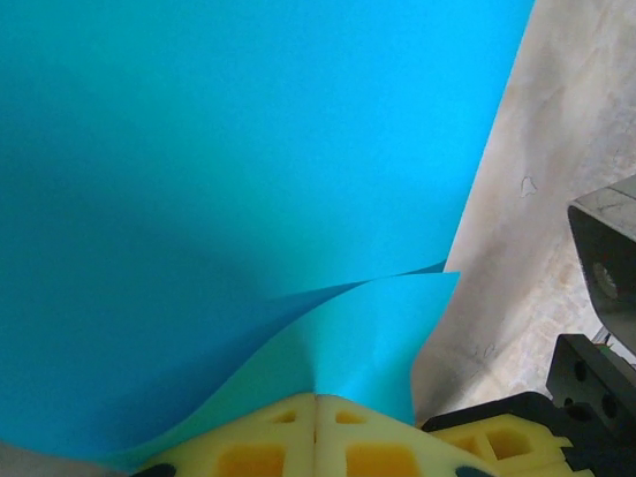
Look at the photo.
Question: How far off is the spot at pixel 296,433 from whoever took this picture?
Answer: 0.073 m

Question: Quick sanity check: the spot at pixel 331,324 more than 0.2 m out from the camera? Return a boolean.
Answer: False

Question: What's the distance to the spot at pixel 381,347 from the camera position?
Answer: 0.106 m

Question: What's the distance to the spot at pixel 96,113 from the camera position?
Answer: 0.043 m

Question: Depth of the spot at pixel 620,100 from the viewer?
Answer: 0.191 m

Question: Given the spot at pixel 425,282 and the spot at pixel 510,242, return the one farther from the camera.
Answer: The spot at pixel 510,242

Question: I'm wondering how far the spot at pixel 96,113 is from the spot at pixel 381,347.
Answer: 0.082 m

